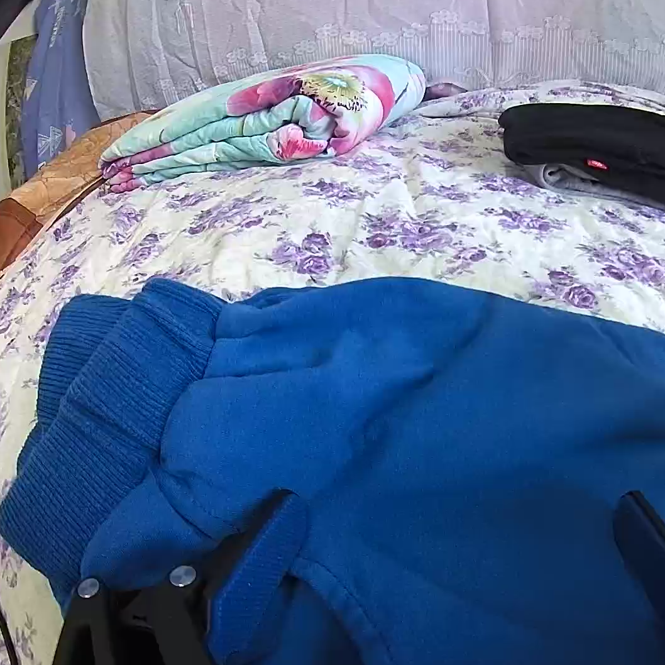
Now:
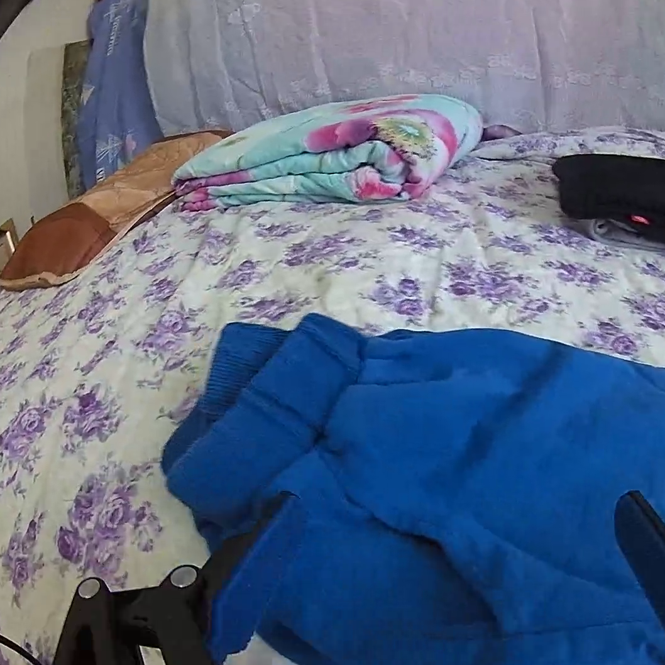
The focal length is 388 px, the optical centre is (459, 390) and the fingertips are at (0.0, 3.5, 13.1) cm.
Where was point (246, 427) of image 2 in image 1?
[58, 454]
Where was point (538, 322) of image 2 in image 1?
[472, 272]
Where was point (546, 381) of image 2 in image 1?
[473, 345]
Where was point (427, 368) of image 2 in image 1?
[303, 344]
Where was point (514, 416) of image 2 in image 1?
[426, 397]
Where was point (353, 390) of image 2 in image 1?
[198, 388]
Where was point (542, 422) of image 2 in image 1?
[468, 406]
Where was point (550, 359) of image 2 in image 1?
[482, 316]
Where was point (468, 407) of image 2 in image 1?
[358, 392]
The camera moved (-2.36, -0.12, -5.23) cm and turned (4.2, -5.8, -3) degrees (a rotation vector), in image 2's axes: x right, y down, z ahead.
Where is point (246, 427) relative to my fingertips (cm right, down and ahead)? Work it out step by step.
Same point in image 1: (58, 454)
Lens distortion: too large to triangulate
Estimated depth ≈ 12.2 cm
Right of the camera ≈ -7.5 cm
Down from the camera ≈ 1.3 cm
Offset = (right, down, depth) − fingertips = (-7.5, 1.3, 12.2) − (0.0, 3.5, 13.1) = (-7.5, -2.2, -0.9) cm
Between the fingers? no
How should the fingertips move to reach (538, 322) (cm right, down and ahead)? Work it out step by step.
Same point in image 1: (472, 272)
Lens distortion: too large to triangulate
Estimated depth ≈ 27.8 cm
Right of the camera ≈ 5.9 cm
Down from the camera ≈ -5.0 cm
Offset = (right, down, depth) − fingertips = (5.9, -5.0, 27.8) − (0.0, 3.5, 13.1) = (5.9, -8.5, 14.7) cm
Between the fingers? no
